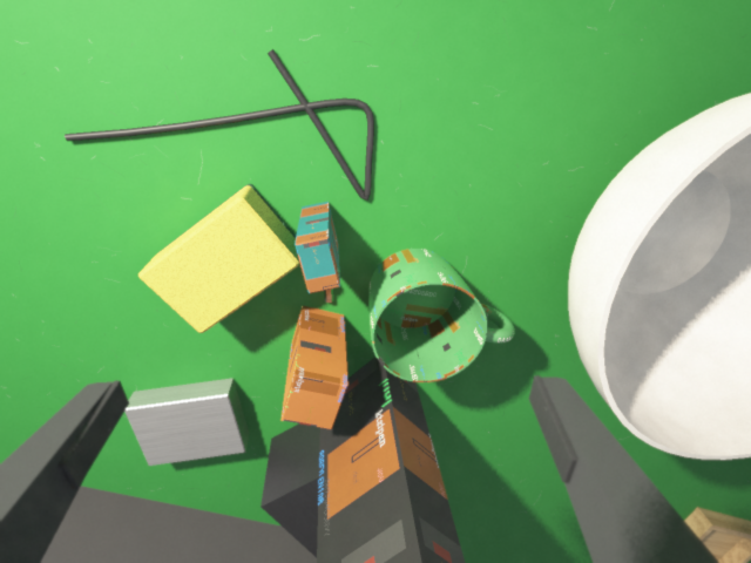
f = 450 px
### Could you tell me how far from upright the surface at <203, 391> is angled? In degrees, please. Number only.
0

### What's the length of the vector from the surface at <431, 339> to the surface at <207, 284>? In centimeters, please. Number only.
17

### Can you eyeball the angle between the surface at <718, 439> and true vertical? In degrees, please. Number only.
3

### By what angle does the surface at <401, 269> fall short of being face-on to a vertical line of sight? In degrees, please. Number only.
87

